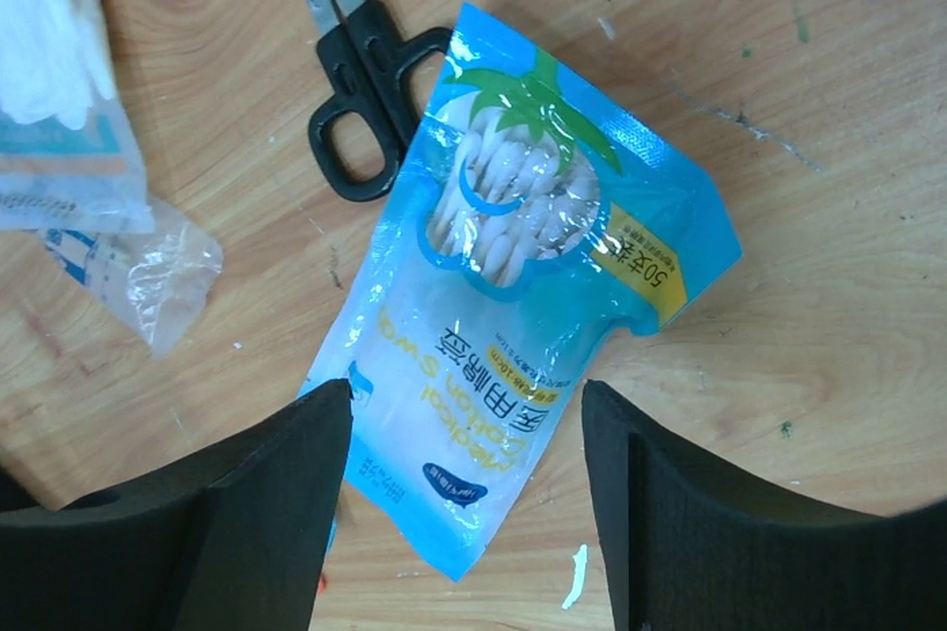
Which way is the small teal packet at (554, 237) from the fingertips, left or right, and how far? In cm, please. Round it. Digits only. Positive means right. Answer: 2
The small teal packet at (554, 237): how far in front of the fingers, along the direction the hand points? In cm, please. Round it. Digits only. Answer: 3
